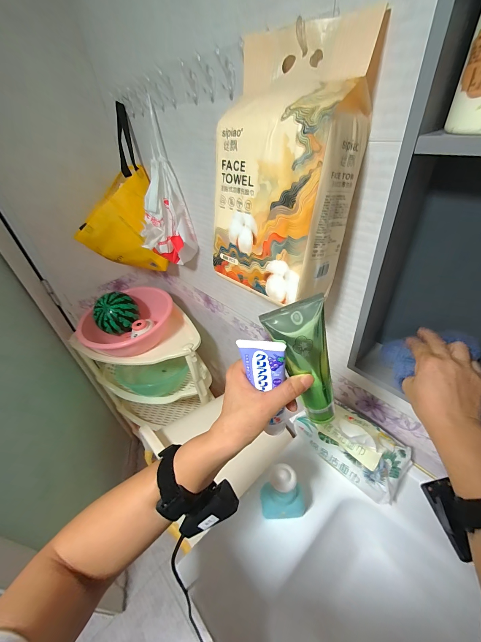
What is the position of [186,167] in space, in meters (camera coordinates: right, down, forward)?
(-0.139, -0.395, 0.681)

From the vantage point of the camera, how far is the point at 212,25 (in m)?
0.44

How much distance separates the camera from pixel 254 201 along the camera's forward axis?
39.6cm

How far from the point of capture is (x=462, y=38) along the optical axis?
0.21 metres

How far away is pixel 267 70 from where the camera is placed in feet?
1.22

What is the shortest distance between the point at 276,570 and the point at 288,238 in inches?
22.84

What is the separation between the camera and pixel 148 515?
272 mm

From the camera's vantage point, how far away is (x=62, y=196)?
866 millimetres

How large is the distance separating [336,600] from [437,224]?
0.73 metres

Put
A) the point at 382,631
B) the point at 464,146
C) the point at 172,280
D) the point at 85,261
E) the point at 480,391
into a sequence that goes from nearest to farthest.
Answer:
the point at 464,146, the point at 480,391, the point at 382,631, the point at 85,261, the point at 172,280

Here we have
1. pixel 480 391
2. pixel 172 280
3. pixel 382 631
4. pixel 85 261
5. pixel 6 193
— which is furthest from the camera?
pixel 172 280

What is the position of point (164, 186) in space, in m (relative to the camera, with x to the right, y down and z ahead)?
(-0.200, -0.356, 0.696)

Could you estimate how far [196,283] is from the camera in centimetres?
91.5

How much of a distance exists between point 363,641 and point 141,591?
0.94 m

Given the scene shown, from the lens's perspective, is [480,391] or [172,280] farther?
[172,280]

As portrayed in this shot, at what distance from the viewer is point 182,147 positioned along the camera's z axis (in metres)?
0.65

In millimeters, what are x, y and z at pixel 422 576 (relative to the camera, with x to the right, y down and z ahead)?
(359, 501, 518)

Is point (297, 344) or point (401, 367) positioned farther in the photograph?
point (401, 367)

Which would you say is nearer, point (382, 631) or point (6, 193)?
point (382, 631)

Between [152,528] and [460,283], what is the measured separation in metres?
0.51

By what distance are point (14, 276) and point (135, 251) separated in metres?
0.35

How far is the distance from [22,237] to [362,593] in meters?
1.23

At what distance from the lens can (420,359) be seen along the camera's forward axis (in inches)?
13.09
